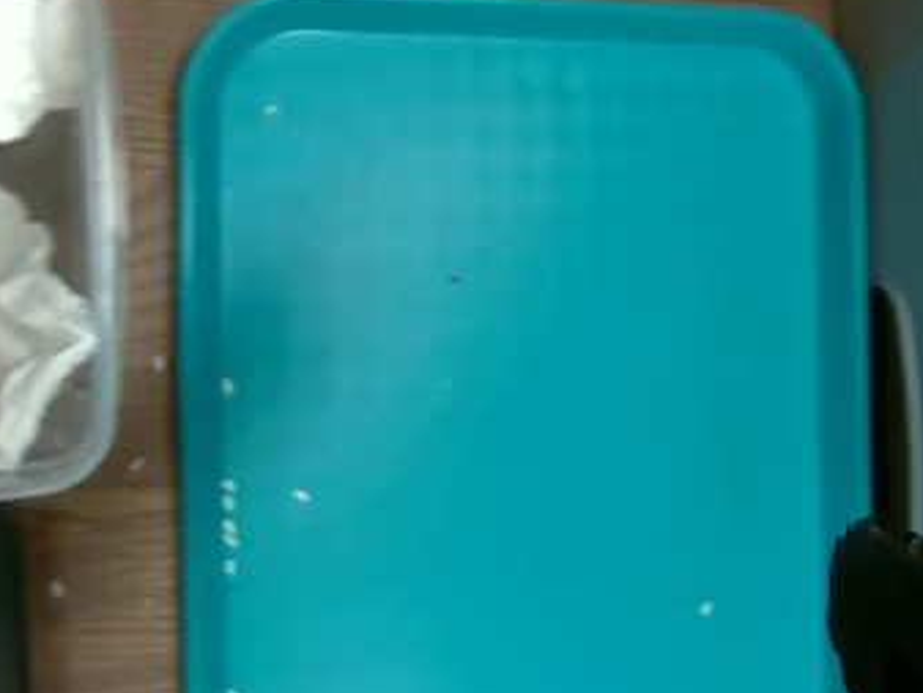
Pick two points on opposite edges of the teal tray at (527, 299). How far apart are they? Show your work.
Real size: about 30.4 cm
Edge pixels: (182, 360), (866, 360)
Apparent size = 866 - 182 = 684 px
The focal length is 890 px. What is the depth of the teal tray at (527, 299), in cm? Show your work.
Distance = focal length * real size / apparent size = 890 * 30.4 / 684 = 39.6 cm
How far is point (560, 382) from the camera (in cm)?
38.7
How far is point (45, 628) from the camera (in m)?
0.34
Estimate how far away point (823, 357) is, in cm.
41.4
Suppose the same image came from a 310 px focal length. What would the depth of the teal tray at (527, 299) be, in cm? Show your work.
Distance = focal length * real size / apparent size = 310 * 30.4 / 684 = 13.8 cm
